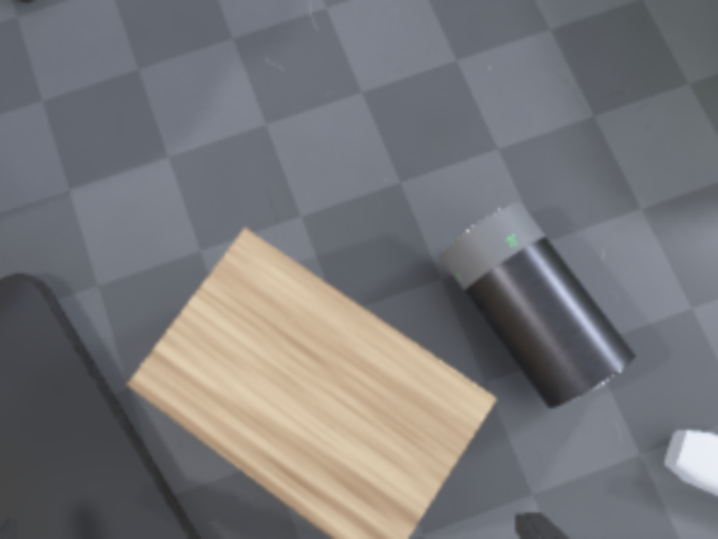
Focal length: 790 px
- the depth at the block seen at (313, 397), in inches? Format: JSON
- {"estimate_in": 6.9}
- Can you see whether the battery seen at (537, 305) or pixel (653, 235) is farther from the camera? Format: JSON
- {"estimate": "pixel (653, 235)"}
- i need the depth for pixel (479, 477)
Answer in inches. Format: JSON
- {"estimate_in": 8.7}
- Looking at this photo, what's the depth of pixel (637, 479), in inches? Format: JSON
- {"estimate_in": 8.9}
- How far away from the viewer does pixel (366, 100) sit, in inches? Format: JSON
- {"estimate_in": 9.7}
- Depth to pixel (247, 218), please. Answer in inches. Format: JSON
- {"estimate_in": 9.2}
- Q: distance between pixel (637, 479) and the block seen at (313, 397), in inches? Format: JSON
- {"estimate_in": 4.0}
